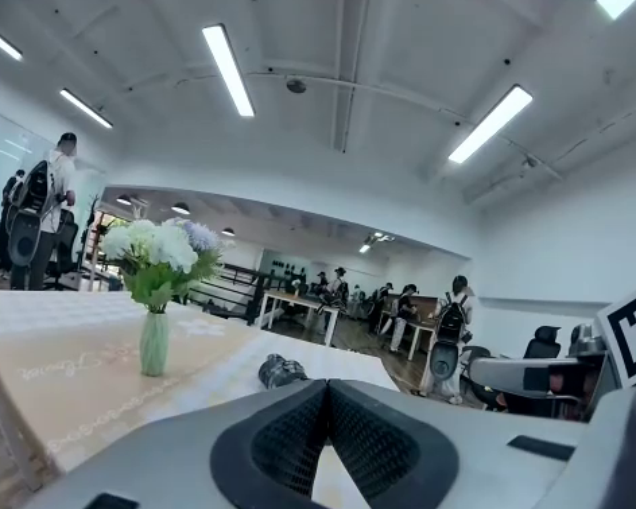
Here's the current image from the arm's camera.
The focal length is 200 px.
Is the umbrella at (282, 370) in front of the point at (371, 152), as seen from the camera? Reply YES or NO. YES.
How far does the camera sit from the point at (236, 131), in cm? Somewhere near 382.2cm.
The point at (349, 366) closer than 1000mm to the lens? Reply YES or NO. YES.
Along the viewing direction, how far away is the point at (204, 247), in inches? Close to 14.7in.
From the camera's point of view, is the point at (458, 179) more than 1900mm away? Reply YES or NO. YES.
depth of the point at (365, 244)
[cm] Depth: 549.4cm.
